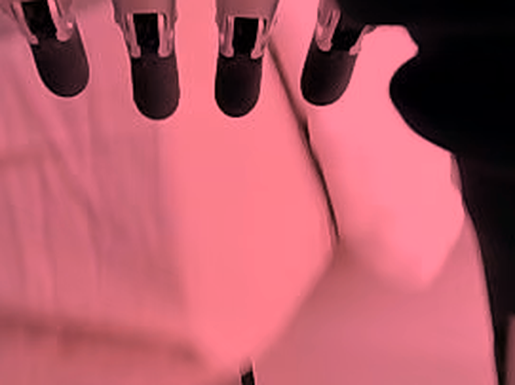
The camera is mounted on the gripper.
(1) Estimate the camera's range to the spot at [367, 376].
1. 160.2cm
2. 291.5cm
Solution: 1.
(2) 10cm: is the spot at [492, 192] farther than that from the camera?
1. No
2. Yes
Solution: 1.
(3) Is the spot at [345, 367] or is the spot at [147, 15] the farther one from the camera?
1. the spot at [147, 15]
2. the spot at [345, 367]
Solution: 2.
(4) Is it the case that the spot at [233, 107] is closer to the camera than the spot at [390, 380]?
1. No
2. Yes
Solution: 2.
